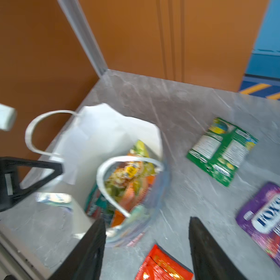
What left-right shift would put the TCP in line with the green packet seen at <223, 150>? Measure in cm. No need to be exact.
right 22

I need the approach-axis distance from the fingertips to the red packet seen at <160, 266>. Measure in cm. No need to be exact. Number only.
13

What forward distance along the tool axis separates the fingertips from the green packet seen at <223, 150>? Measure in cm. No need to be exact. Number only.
31

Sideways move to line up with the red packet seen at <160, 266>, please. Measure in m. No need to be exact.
right 0.04

